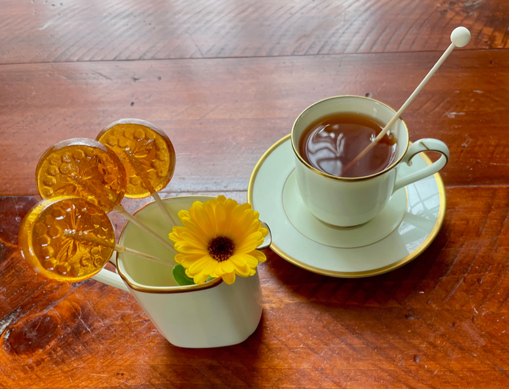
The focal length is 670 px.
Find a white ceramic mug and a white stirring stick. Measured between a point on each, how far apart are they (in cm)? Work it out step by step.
White ceramic mug: pixel (184, 303), depth ≈ 42.4 cm
White stirring stick: pixel (456, 41), depth ≈ 43.8 cm
Difference across the image ≈ 24.3 cm
Depth difference = 43.8 - 42.4 = 1.4 cm
Distance = √(difference across the image² + depth difference²) = √(24.3² + 1.4²) = 24.3 cm
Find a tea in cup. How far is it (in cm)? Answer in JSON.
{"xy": [340, 148], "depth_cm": 53.9}
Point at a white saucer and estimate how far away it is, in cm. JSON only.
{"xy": [348, 242], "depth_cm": 52.1}
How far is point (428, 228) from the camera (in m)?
0.52
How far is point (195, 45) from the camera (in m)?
0.69
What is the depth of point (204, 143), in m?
0.60
